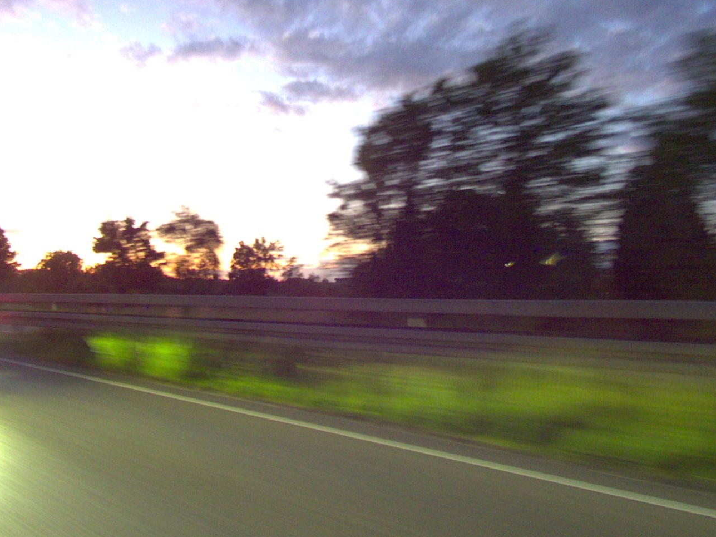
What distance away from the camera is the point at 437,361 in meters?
7.95

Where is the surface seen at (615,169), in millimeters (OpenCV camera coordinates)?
(8205, -3094, 18692)

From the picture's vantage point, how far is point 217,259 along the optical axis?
107 feet

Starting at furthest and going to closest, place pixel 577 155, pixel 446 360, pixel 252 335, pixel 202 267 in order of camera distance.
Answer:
pixel 202 267 > pixel 577 155 > pixel 252 335 > pixel 446 360

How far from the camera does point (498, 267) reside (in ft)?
70.6

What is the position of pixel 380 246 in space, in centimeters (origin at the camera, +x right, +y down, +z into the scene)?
(94, -90, 2376)

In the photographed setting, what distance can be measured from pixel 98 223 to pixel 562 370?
37.1 m

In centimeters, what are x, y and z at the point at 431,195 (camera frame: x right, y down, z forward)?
(287, -277, 2212)

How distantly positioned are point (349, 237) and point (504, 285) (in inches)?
287

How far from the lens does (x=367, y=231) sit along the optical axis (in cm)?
2400

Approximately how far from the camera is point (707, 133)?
1775 centimetres

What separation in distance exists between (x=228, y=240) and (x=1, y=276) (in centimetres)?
5079

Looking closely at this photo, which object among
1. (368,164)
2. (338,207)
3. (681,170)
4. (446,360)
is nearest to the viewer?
(446,360)

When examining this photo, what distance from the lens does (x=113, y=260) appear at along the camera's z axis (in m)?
36.5

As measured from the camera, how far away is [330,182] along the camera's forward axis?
25172mm

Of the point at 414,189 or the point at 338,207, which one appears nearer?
the point at 414,189

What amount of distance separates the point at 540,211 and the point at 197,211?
19928 millimetres

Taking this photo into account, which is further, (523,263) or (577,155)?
(523,263)

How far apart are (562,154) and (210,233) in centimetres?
1923

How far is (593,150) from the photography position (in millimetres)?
19129

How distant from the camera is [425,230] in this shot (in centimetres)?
2388

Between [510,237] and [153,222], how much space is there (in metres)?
21.0

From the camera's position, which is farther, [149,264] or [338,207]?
[149,264]
